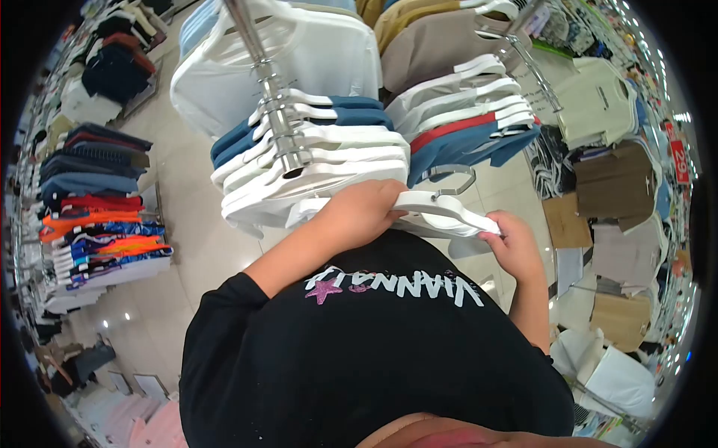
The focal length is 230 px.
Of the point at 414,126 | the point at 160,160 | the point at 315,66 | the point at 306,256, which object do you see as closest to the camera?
the point at 306,256

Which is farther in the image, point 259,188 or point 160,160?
point 160,160

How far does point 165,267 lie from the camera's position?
120.2cm

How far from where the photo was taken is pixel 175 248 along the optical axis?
4.999 feet

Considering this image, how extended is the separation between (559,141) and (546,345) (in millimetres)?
2086

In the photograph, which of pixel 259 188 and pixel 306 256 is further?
pixel 259 188

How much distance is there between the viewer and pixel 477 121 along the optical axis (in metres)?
0.458

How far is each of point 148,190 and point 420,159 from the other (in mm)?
2272

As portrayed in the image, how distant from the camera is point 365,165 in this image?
0.454 metres

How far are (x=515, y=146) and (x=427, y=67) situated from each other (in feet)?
1.491

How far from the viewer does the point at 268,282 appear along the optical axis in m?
0.310

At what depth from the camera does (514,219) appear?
31.1cm

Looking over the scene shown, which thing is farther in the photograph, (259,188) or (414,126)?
(414,126)

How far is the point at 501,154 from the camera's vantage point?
0.756 metres

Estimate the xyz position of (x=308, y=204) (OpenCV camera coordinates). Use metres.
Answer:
(-0.090, -0.049, 0.428)

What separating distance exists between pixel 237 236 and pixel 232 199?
1212 mm

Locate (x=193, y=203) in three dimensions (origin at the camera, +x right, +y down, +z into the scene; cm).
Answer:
(-132.0, -22.2, 152.7)

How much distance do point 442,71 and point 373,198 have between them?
554 mm

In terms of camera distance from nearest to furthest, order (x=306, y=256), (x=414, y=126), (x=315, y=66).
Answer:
(x=306, y=256) → (x=315, y=66) → (x=414, y=126)

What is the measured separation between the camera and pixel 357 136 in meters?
0.430

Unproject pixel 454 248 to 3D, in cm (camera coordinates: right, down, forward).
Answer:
(27.8, 5.2, 61.3)

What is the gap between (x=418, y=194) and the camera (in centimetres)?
27.7

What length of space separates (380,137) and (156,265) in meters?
1.600
